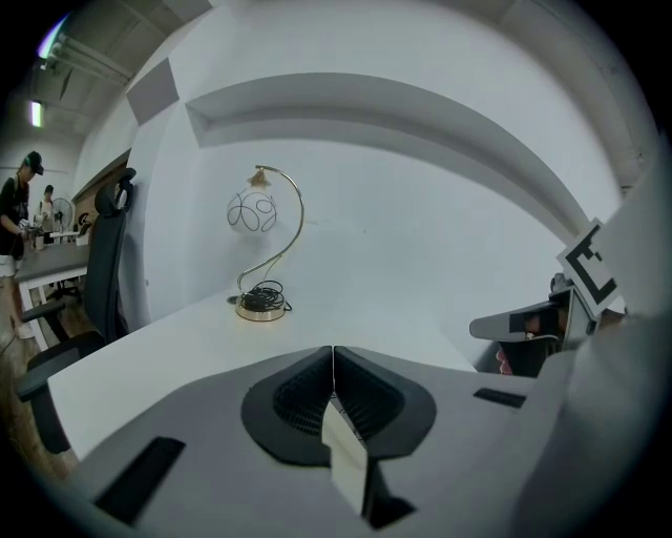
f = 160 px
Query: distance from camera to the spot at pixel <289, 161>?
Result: Roughly 45.3 cm.
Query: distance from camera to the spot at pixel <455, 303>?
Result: Roughly 48.9 cm.
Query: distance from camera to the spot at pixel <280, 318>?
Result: Roughly 41.6 cm.
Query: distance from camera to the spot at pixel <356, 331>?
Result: Roughly 42.1 cm.
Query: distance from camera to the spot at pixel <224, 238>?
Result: Roughly 51.8 cm.
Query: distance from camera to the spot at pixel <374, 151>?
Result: Roughly 42.7 cm.
